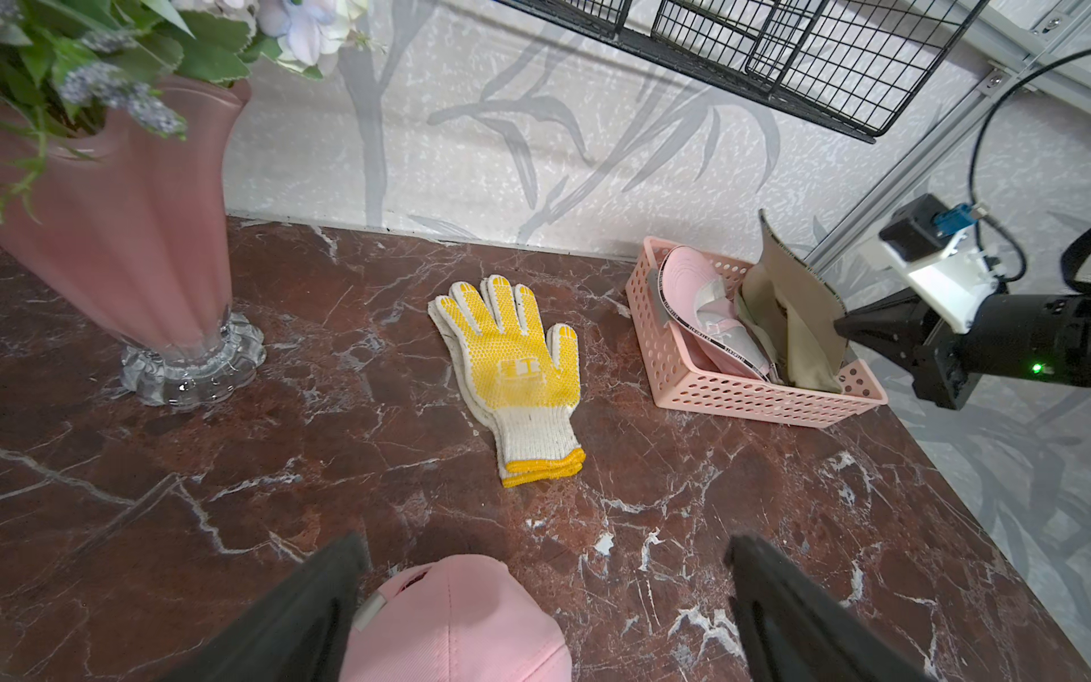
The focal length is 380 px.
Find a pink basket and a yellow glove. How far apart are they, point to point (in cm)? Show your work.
Pink basket: at (691, 389), depth ≈ 42.0 cm
Yellow glove: at (520, 370), depth ≈ 40.4 cm
Gap across the image ≈ 18.7 cm
Depth gap = 42.0 - 40.4 = 1.6 cm
Straight-line distance = √(gap across the image² + depth gap²) = √(18.7² + 1.6²) = 18.8 cm
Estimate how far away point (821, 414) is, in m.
0.482
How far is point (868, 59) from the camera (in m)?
0.502
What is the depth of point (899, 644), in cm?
37.3
